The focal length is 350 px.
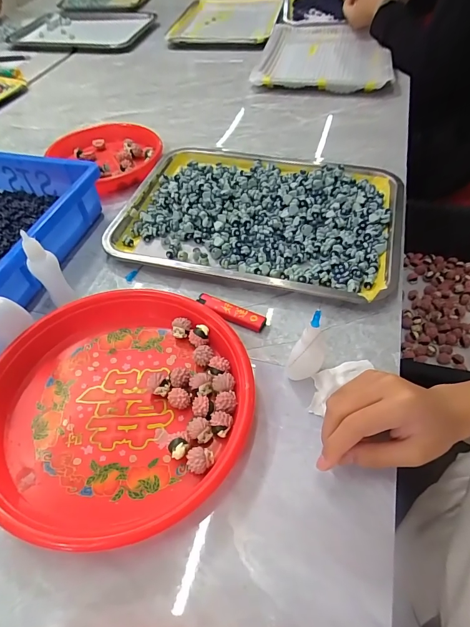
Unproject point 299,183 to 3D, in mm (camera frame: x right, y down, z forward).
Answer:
(87, -172, 507)

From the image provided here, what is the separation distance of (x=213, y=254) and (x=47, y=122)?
0.537 metres

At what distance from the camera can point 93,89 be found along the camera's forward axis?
0.820 meters

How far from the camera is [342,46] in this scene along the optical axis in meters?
0.935

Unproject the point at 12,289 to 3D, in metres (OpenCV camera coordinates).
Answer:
(-0.241, -0.023, 0.378)

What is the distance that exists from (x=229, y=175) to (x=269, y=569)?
48.1 cm

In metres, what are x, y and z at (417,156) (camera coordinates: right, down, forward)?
(0.438, -0.368, 0.910)

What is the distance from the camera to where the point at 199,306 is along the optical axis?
1.174 feet

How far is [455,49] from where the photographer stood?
30.58 inches

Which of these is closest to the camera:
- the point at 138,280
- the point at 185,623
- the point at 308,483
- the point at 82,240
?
the point at 185,623

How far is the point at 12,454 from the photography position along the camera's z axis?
0.920ft

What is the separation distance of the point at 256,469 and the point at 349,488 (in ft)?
0.239

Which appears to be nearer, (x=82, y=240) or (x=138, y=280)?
(x=138, y=280)

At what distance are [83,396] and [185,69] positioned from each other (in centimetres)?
88.2

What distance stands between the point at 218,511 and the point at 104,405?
0.141 meters

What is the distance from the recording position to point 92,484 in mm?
262

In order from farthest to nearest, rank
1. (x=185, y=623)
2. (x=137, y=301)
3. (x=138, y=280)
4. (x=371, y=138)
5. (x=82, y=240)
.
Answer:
(x=371, y=138) → (x=82, y=240) → (x=138, y=280) → (x=137, y=301) → (x=185, y=623)

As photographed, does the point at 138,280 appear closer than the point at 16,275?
No

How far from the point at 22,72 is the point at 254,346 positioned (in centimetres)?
92.7

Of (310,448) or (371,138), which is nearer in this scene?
(310,448)

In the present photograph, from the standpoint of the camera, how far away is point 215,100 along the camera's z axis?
77.8 cm

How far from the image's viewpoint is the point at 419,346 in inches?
25.17

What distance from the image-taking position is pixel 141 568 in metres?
0.225
